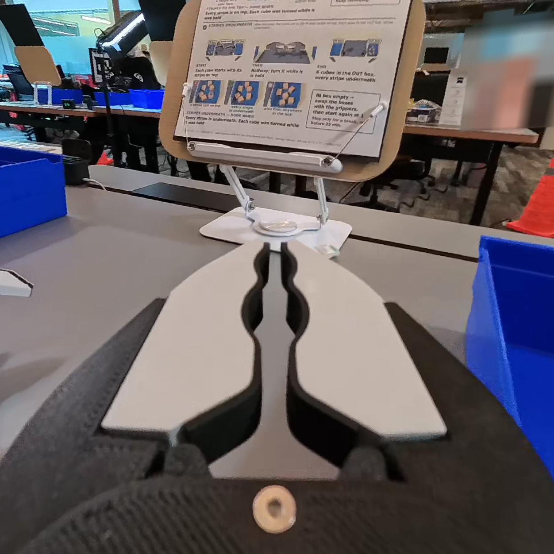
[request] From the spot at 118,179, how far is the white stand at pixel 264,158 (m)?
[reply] Estimated: 0.540 meters.
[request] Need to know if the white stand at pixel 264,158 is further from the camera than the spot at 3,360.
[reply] Yep
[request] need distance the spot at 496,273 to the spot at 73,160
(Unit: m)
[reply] 0.818 meters or so.
